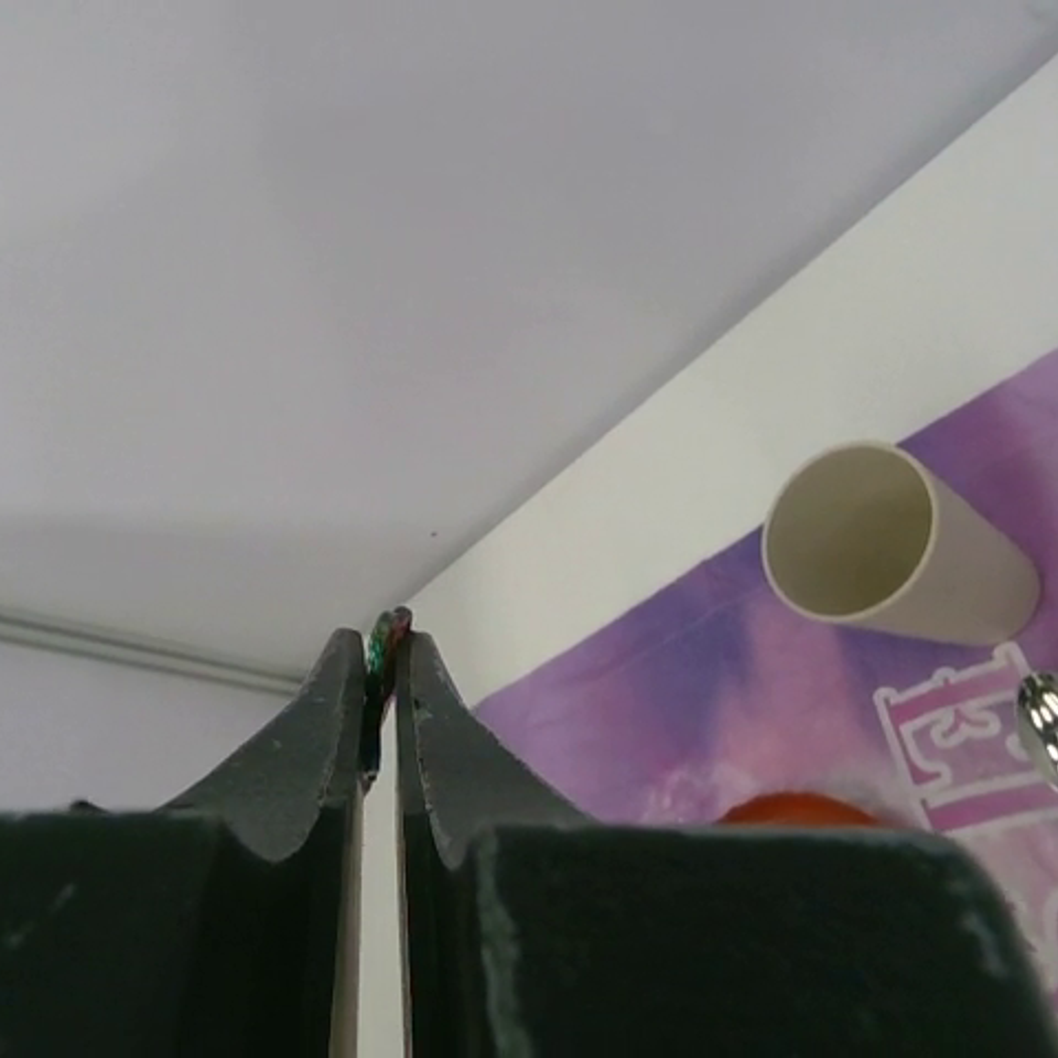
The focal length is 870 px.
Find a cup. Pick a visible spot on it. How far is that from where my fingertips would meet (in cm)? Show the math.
Where the fingertips would meet: at (383, 653), depth ≈ 14.9 cm
Cup: at (873, 545), depth ≈ 45.8 cm
Forward = object depth - fingertip depth = 45.8 - 14.9 = 30.9 cm
Right of the fingertips ≈ 25.4 cm
Down from the fingertips ≈ -1.5 cm
Distance = √(forward² + right² + down²) = √(30.9² + 25.4² + (-1.5)²) = 40.0 cm
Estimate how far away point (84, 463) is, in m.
0.755
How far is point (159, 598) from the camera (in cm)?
94.4
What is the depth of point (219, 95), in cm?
50.2
